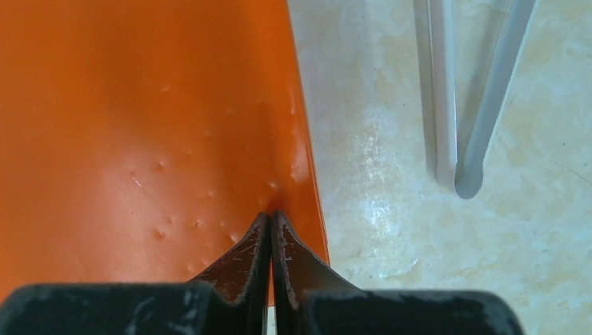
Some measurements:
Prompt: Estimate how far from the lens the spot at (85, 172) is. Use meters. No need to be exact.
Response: 0.16 m

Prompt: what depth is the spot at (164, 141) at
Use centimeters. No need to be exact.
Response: 16 cm

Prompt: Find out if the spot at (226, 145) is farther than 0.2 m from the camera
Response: Nope

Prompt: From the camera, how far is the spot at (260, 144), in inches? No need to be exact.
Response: 6 in

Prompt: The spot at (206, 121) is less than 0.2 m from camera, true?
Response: Yep

